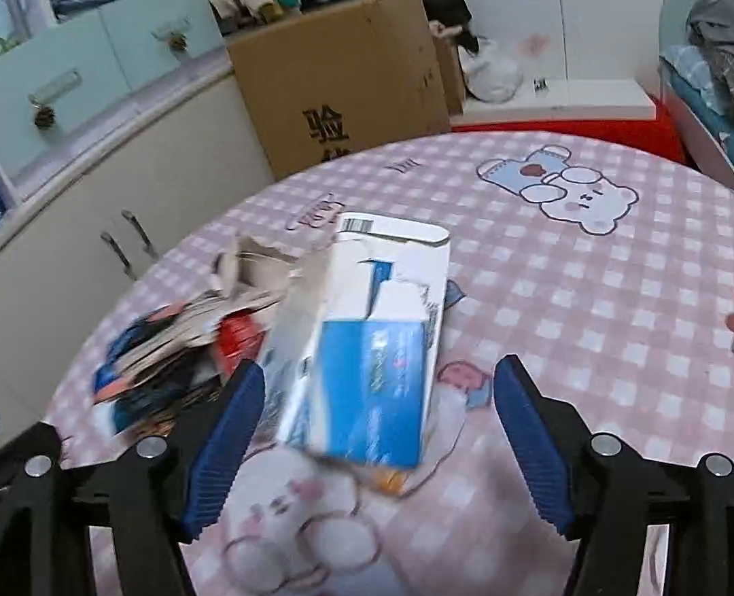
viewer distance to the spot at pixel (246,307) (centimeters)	21.4
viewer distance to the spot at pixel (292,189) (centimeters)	39.9
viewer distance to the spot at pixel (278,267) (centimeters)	27.1
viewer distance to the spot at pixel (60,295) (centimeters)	62.6
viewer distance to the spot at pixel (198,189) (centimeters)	92.1
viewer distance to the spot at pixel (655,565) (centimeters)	10.6
